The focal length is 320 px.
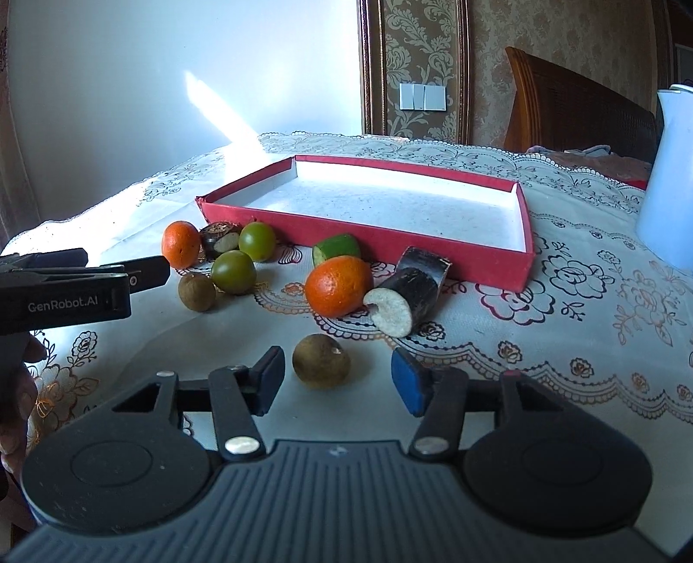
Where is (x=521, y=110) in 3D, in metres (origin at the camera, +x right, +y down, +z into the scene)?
(0.714, -0.635, 0.983)

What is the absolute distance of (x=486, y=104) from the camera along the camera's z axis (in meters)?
1.030

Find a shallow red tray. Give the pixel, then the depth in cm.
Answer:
(355, 230), 24.5 cm

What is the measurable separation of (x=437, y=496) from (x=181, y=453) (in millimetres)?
47

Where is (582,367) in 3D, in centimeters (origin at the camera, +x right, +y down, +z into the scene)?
(15.3, 5.8, 15.2)

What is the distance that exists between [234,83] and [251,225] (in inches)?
32.05

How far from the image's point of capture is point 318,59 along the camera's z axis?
83.4 cm

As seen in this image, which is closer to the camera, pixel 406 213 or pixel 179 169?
pixel 406 213

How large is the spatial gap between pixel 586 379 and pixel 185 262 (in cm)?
31.5

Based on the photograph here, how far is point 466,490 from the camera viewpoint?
0.043 meters

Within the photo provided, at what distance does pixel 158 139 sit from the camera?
85.0 cm

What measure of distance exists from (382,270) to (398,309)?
0.073m

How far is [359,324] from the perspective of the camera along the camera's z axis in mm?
206

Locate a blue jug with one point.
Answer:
[671, 181]

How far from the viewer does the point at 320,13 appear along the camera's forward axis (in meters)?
0.750

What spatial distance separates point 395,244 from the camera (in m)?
0.239

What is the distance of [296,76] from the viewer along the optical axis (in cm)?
85.5

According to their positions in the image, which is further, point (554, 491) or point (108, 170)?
point (108, 170)

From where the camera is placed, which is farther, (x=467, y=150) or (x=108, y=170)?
(x=108, y=170)
